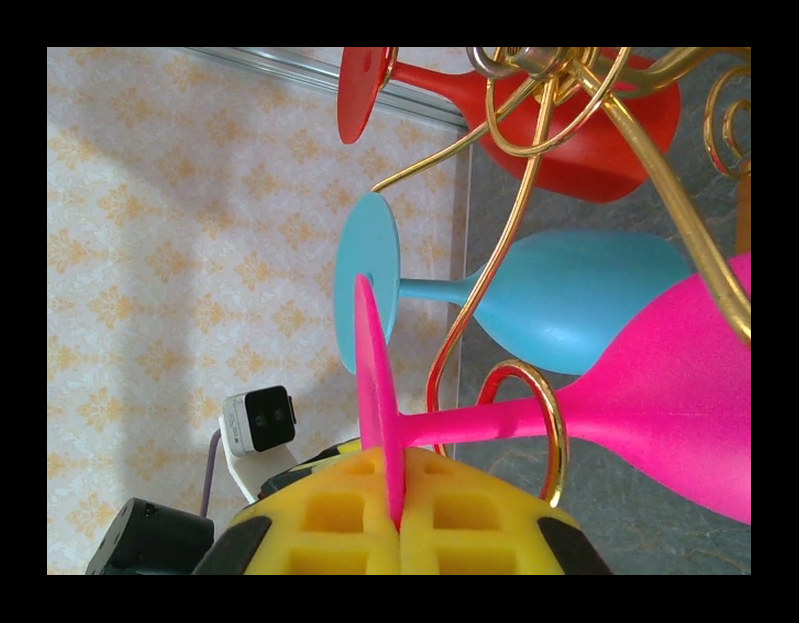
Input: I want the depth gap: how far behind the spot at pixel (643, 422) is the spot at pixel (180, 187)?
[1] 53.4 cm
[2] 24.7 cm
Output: 1
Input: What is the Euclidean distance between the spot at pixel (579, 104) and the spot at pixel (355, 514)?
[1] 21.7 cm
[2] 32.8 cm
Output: 1
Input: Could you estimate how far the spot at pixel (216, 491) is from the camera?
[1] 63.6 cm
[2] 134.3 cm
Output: 1
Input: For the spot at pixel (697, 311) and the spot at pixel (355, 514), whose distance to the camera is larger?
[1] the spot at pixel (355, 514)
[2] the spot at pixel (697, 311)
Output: 2
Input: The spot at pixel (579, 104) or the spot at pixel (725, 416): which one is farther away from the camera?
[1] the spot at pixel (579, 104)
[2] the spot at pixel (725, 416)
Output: 1
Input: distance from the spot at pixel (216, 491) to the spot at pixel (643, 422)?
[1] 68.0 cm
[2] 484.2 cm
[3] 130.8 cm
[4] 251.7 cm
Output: 1
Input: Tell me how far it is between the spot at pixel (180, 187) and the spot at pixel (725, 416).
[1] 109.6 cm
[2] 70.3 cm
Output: 2
